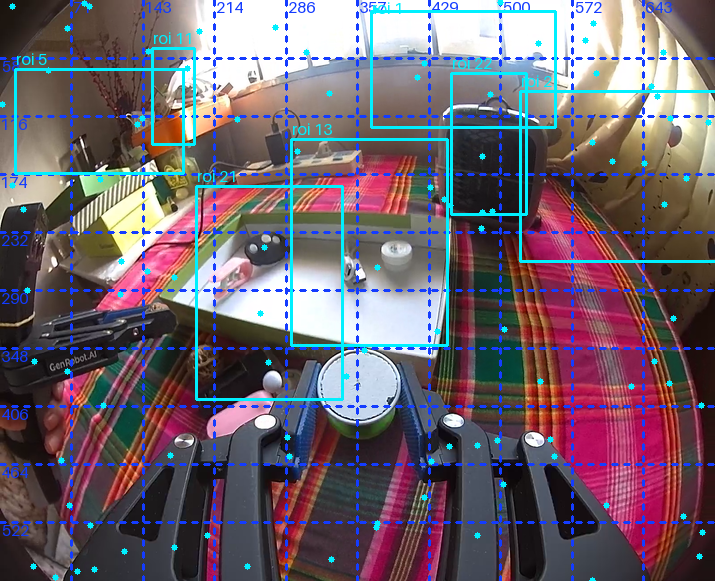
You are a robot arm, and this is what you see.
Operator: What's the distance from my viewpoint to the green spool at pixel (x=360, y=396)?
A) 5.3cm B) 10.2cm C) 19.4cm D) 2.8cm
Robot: B
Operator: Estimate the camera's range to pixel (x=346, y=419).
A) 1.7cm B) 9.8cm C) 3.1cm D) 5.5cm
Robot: B
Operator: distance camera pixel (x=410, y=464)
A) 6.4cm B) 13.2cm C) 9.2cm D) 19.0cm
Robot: B
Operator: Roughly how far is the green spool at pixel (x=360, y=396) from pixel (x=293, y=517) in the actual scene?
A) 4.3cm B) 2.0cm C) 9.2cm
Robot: C
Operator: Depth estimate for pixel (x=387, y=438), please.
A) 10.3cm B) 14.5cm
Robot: B
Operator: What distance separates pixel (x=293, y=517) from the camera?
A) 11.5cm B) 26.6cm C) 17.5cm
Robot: A
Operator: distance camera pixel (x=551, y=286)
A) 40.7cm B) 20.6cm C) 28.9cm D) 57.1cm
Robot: B
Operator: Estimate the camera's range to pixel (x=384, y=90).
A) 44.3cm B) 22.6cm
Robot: A
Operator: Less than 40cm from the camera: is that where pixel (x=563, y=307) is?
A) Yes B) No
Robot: A
